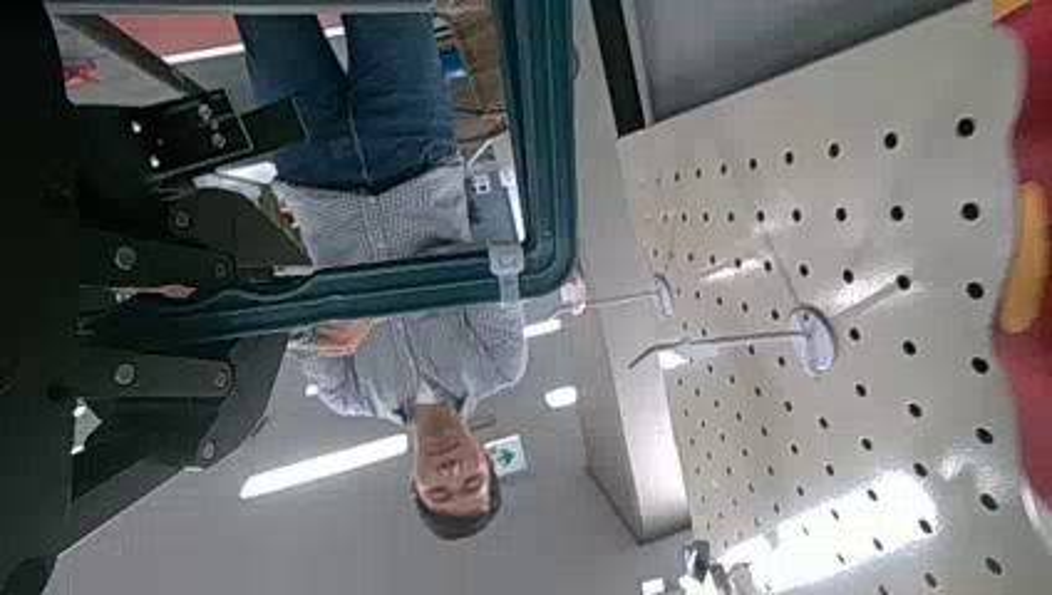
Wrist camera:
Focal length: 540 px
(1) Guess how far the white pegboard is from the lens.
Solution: 22.5 centimeters
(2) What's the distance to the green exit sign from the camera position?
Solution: 334.8 centimeters
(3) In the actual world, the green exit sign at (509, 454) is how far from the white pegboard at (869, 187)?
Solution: 328.7 centimeters
